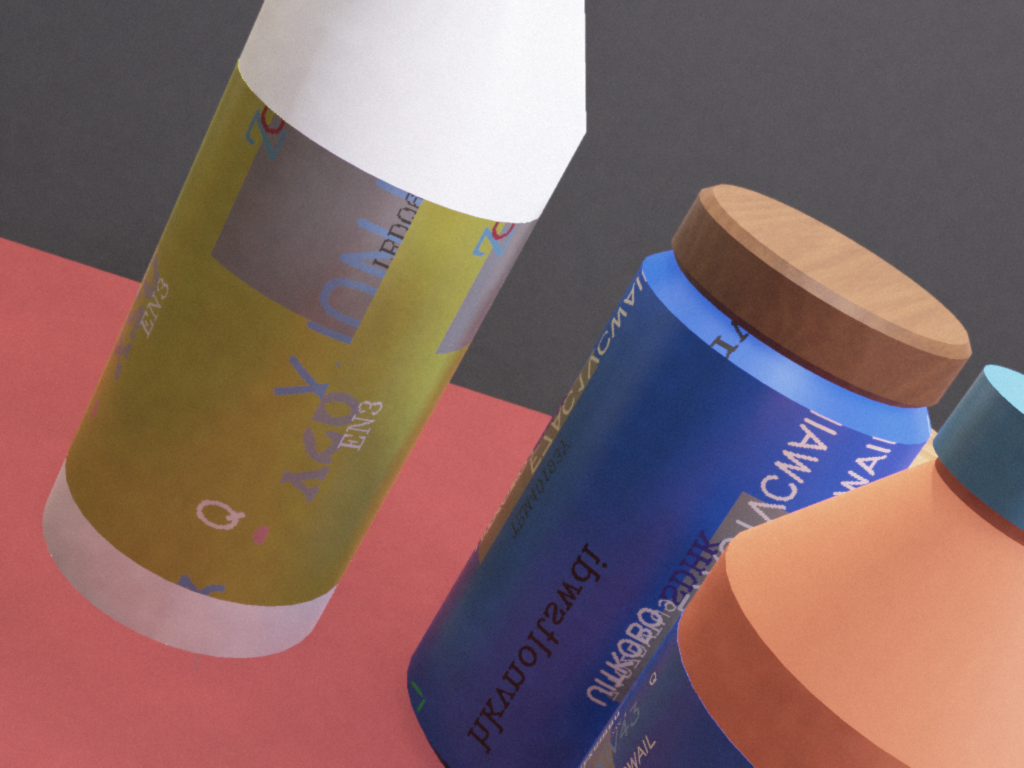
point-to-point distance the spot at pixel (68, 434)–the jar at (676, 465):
16.3 cm.
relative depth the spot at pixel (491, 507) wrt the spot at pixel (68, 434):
7.6 cm.
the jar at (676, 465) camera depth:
26.3 cm.
